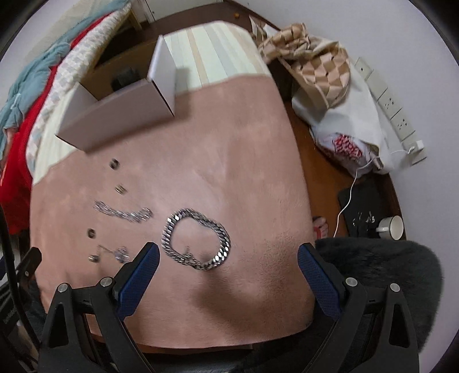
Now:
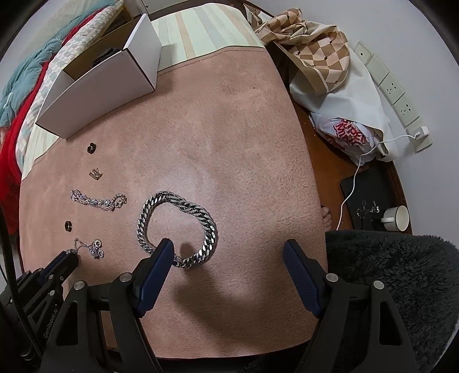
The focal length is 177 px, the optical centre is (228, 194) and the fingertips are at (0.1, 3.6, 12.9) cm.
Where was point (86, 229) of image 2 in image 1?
[111, 237]
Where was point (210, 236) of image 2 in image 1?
[224, 245]
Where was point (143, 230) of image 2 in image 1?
[168, 240]
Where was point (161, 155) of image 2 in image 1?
[183, 177]
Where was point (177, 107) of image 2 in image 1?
[195, 134]
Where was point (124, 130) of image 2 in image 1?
[147, 151]
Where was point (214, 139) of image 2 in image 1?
[228, 165]
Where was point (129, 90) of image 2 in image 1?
[150, 114]
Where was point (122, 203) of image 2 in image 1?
[148, 217]
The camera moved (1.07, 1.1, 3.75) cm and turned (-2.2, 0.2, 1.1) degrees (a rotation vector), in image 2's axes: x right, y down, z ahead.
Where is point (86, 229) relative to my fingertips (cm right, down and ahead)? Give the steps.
In image 1: (111, 237)
Lens distortion: too large to triangulate
Estimated depth ≈ 14.8 cm
Right of the camera ≈ -15.9 cm
Down from the camera ≈ 3.9 cm
Offset = (right, down, depth) − fingertips = (-15.9, 3.9, 14.8) − (0.1, 3.6, 12.9) = (-16.0, 0.3, 1.9) cm
Is that point where the fingertips would close? no
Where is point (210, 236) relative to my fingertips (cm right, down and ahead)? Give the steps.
In image 1: (224, 245)
Lens distortion: too large to triangulate
Estimated depth ≈ 13.2 cm
Right of the camera = (x − centre x) × depth / focal length = (210 − 228) × 13.2 / 177 = -1.3 cm
Down from the camera = (y − centre y) × depth / focal length = (236 − 194) × 13.2 / 177 = 3.1 cm
Offset = (right, down, depth) − fingertips = (-1.3, 3.1, 13.2) − (0.1, 3.6, 12.9) = (-1.4, -0.5, 0.3) cm
Is that point where the fingertips would close? yes
